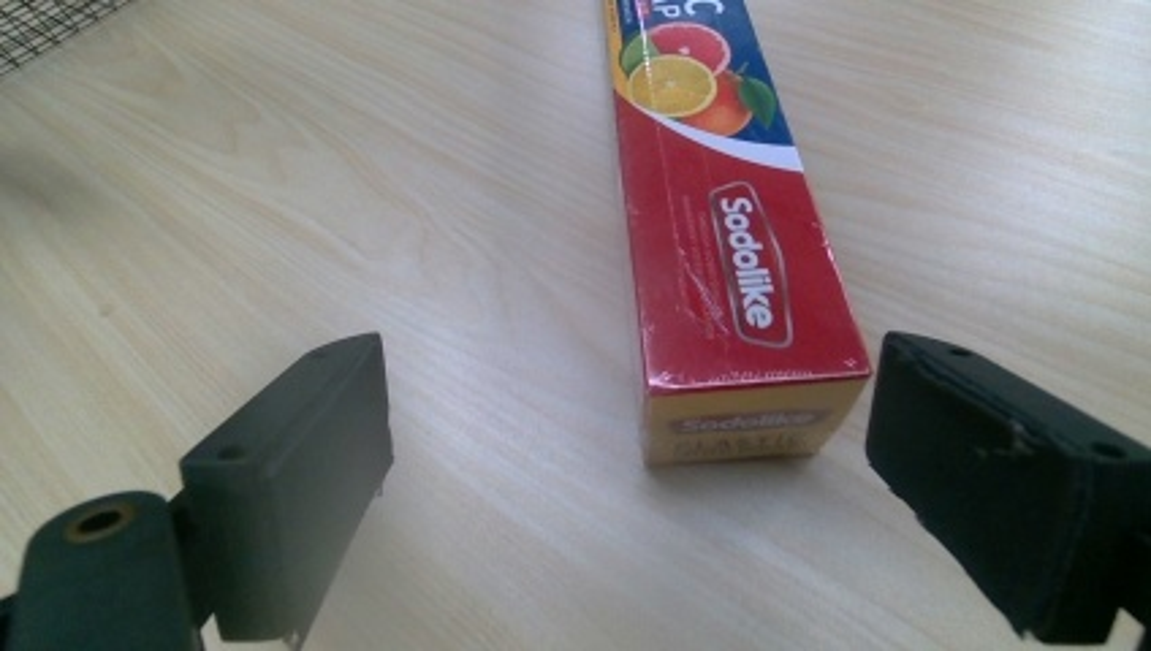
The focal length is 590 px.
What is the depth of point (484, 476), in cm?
18.0
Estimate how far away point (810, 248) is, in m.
0.151
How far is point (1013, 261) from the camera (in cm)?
20.1
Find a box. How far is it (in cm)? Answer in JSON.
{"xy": [756, 367], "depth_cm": 13.5}
